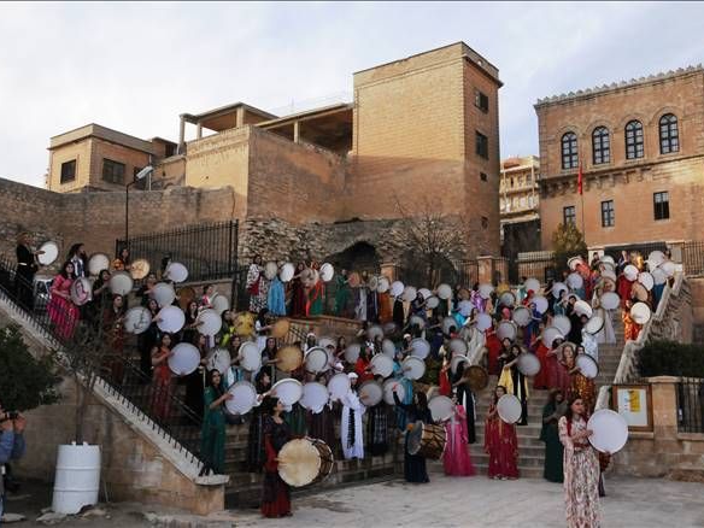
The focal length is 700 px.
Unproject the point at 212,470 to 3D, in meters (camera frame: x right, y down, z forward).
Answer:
(-1.84, 2.74, 9.25)

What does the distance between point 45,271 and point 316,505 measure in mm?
19111

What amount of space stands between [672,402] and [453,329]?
584cm

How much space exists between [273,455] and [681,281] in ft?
60.2

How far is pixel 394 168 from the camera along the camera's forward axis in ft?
123

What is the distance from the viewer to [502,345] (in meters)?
15.3

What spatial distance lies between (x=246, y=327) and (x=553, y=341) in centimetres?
610

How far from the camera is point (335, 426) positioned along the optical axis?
41.4 feet

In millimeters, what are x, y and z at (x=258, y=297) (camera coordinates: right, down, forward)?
(-2268, 805, 16957)

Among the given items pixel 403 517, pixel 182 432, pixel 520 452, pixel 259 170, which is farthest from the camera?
pixel 259 170

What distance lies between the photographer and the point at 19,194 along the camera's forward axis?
31425 mm

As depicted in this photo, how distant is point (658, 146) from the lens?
34221 millimetres

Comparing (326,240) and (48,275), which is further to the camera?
(326,240)

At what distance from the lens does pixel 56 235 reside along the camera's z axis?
32543mm

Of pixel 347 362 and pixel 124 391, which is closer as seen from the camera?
pixel 124 391

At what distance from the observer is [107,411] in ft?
33.0

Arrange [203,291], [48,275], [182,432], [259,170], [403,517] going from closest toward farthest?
[403,517] → [182,432] → [203,291] → [48,275] → [259,170]

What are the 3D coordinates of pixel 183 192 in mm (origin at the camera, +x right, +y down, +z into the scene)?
(-7916, -3379, 32953)

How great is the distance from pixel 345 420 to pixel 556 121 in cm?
2943

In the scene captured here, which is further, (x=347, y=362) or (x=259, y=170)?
(x=259, y=170)

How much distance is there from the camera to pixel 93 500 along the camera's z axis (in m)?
9.24

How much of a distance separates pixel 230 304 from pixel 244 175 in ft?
54.8

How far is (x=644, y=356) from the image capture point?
15.5 metres
